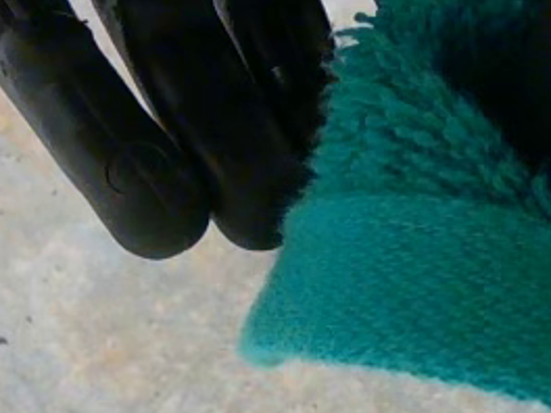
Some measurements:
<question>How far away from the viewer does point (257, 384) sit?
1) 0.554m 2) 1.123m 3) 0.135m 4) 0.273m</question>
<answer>1</answer>
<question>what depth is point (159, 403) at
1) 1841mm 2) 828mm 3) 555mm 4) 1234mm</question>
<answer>3</answer>
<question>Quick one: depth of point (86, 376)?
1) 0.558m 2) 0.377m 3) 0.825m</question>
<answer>1</answer>
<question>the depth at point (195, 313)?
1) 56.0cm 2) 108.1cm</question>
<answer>1</answer>
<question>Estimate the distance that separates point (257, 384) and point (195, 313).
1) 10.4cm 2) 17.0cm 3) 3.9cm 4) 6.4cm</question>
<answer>4</answer>
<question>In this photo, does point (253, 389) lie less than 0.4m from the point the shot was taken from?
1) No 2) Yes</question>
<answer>1</answer>
